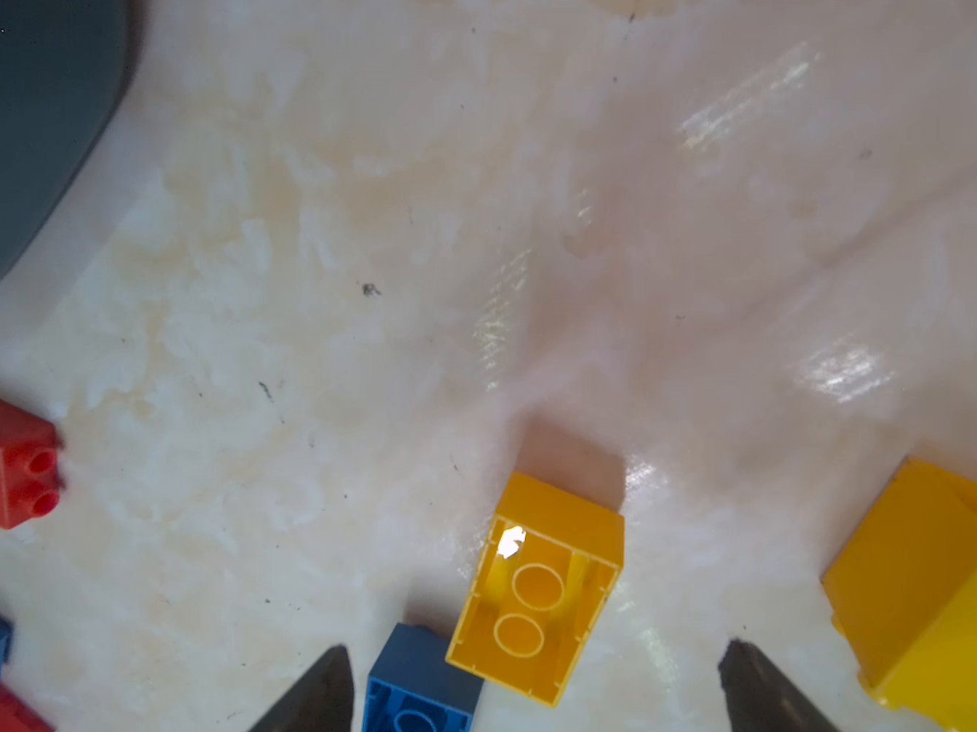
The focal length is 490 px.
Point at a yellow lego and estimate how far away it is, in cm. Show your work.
Position in the image: (553, 551)
Edges: (498, 683), (576, 496)
Apparent size = √((576 - 498)² + (683 - 496)²) = 203 px
Physical size ≈ 5.2 cm
Distance from the camera = focal length × physical size / apparent size = 490 × 5.2 / 203 = 12.6 cm
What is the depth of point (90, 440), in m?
0.159
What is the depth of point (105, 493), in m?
0.166
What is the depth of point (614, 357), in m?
0.119
